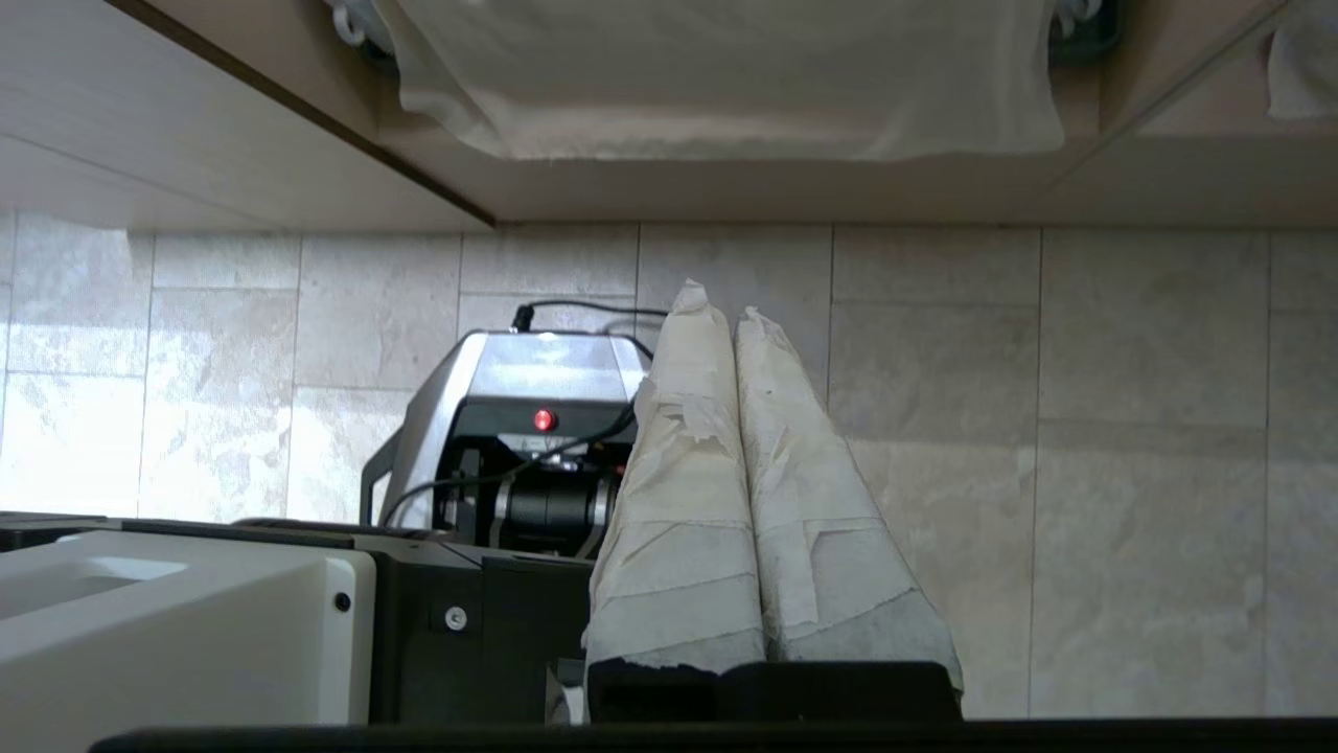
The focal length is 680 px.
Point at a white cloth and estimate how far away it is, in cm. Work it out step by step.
Pixel: (573, 80)
Edge pixels: (401, 80), (1047, 80)
Apparent size = 1047 - 401 = 646 px
Actual size ≈ 67.8 cm
Depth = focal length × actual size / apparent size = 680 × 67.8 / 646 = 71.4 cm
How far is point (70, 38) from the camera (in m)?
0.548
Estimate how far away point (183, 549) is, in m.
0.361
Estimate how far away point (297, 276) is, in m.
1.278
